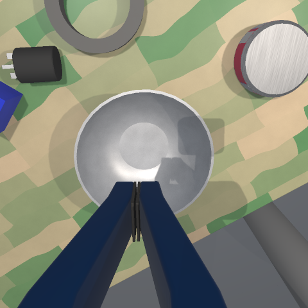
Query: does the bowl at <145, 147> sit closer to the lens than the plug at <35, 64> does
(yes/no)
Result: No
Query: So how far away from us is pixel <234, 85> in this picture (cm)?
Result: 39.0 centimetres
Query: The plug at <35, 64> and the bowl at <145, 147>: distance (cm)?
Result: 16.3 centimetres
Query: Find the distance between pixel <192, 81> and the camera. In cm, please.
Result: 38.6 centimetres
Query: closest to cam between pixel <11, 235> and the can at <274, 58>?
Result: The can at <274, 58>
